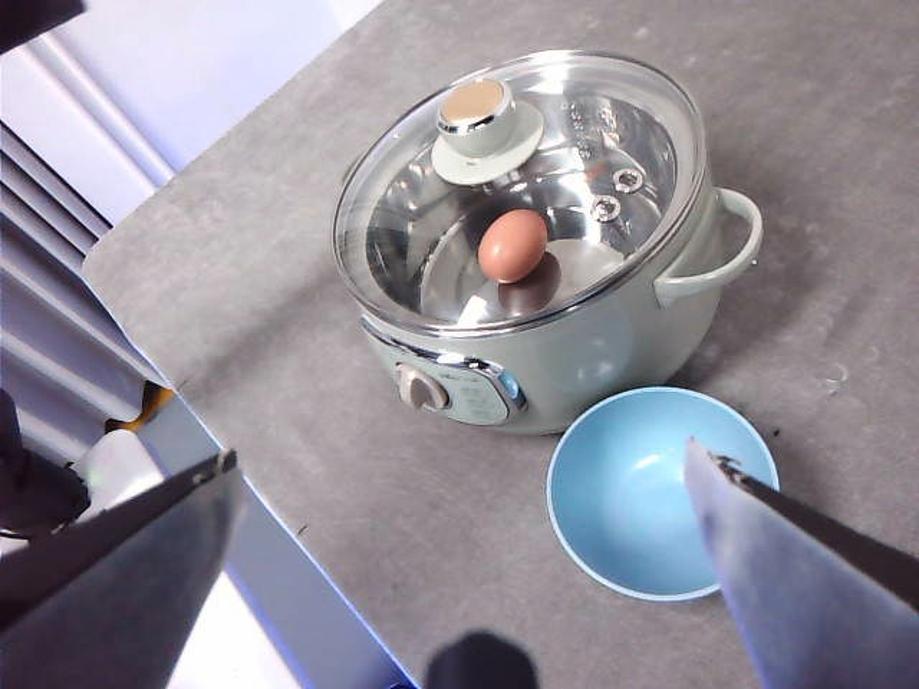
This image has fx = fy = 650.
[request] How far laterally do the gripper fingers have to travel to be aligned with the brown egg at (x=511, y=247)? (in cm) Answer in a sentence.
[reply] Compared with the fingertips, the brown egg at (x=511, y=247) sits off to the side by 2.9 cm right.
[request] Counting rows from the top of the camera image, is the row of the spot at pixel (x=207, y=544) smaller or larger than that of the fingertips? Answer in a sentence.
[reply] The row number is larger for the spot at pixel (x=207, y=544).
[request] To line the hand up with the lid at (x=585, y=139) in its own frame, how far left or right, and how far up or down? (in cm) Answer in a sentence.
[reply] In the tool frame, pointing the fingers straight at the lid at (x=585, y=139) calls for a shift of 8.0 cm right and 4.1 cm up.
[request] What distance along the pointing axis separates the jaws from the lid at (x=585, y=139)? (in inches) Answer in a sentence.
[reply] Only counting the approach direction, the lid at (x=585, y=139) is forward of the fingertip plane by 14.0 in.
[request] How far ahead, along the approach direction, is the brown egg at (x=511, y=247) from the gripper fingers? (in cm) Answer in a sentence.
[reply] Ignoring sideways offset, the brown egg at (x=511, y=247) is ahead of the fingertips along the gripper's pointing direction by 32.3 cm.
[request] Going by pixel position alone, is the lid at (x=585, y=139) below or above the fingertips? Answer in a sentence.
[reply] In the image, the lid at (x=585, y=139) is above the fingertips.
